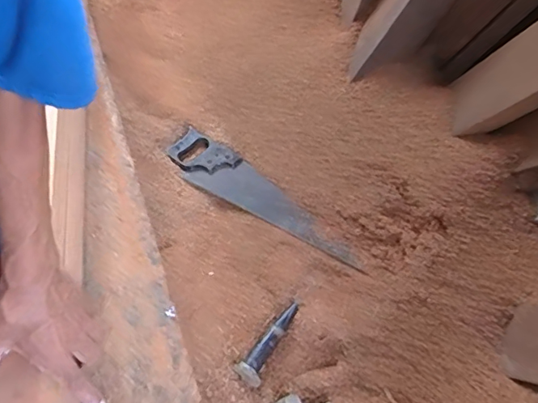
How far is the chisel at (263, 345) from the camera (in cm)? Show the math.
Opposite edges: (294, 301), (250, 387)
True span ~ 16.7 cm
Apparent span = sqrt((294 - 250)**2 + (387 - 301)**2) = 97 px
Focal length ~ 490 px
Distance from the camera = focal length * true span / apparent span = 490 * 16.7 / 97 = 84.4 cm
